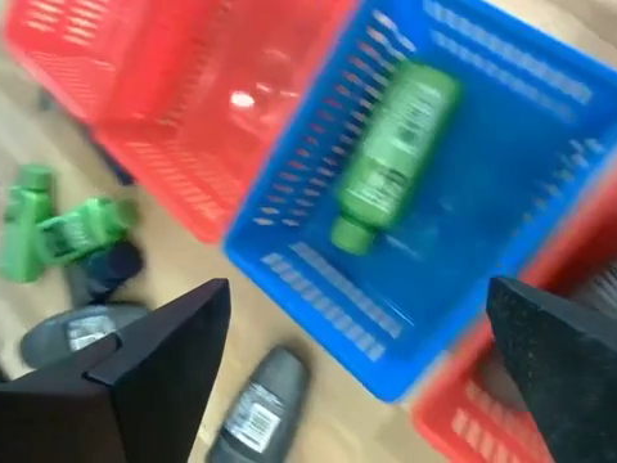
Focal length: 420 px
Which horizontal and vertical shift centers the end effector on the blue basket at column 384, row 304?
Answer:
2.0 centimetres right; 6.5 centimetres down
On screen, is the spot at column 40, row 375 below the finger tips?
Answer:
Yes
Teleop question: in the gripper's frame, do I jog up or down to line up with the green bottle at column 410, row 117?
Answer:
Up
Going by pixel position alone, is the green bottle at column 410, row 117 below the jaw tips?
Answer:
No
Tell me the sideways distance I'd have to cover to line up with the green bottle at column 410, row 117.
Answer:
2.6 centimetres right
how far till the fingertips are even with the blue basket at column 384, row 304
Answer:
Around 10.9 centimetres
